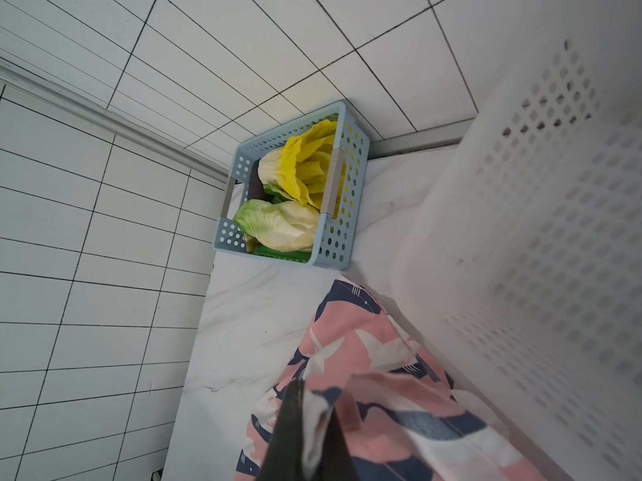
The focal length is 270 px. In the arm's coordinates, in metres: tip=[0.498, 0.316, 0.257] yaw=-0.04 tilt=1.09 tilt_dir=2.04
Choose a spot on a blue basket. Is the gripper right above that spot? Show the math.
Blue basket: pixel (331, 251)
Spot straight below the gripper: (341, 392)
Gap right in the picture ≈ -0.131 m
Gap up in the picture ≈ 0.139 m
Picture right, in the arm's axes = (cos(yaw), sin(yaw)) = (cos(-0.04), sin(-0.04)) = (0.999, -0.040)
Picture up, in the arm's axes = (-sin(yaw), cos(yaw)) = (0.040, 0.999)
Move = gap right × picture right + gap up × picture up = -0.131 × (0.999, -0.040) + 0.139 × (0.040, 0.999) = (-0.125, 0.144) m
Target = tip + move = (0.498, 0.316) + (-0.125, 0.144) = (0.373, 0.460) m
Length of the move = √((-0.125)² + 0.144²) = 0.191 m
Lined up (within 0.02 m)? 0.191 ≥ 0.02, so no
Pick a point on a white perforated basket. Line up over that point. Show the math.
White perforated basket: pixel (548, 271)
Spot straight below the gripper: (341, 392)
Gap right in the picture ≈ 0.070 m
Gap up in the picture ≈ 0.082 m
Picture right, in the arm's axes = (cos(yaw), sin(yaw)) = (cos(-0.04), sin(-0.04)) = (0.999, -0.040)
Picture up, in the arm's axes = (-sin(yaw), cos(yaw)) = (0.040, 0.999)
Move = gap right × picture right + gap up × picture up = 0.070 × (0.999, -0.040) + 0.082 × (0.040, 0.999) = (0.073, 0.079) m
Target = tip + move = (0.498, 0.316) + (0.073, 0.079) = (0.571, 0.395) m
Length of the move = √(0.073² + 0.079²) = 0.108 m
Already lined up (within 0.02 m)? 0.108 ≥ 0.02, so no
